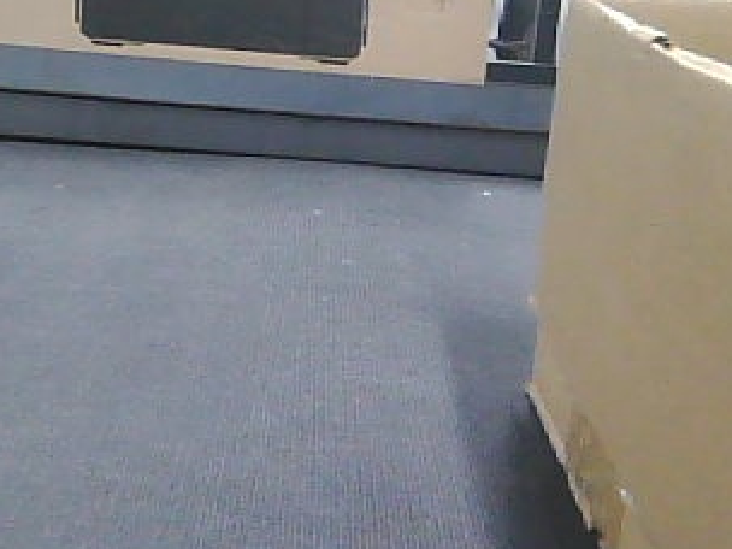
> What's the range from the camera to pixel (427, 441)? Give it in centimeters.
approx. 52.2 cm
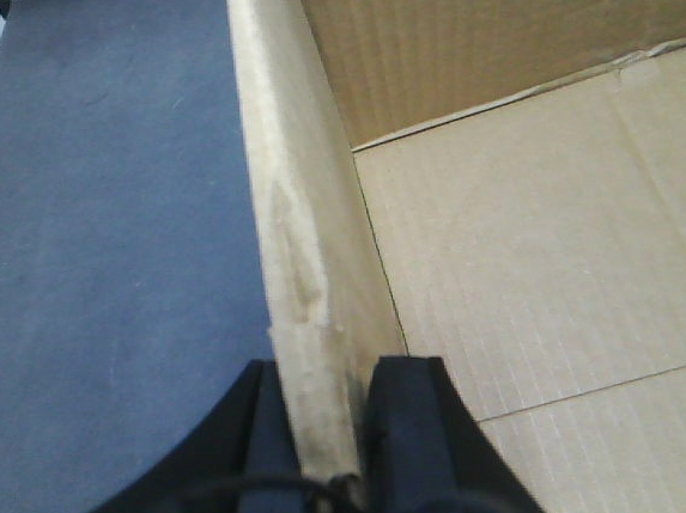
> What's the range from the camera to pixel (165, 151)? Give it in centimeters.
approx. 65.1 cm
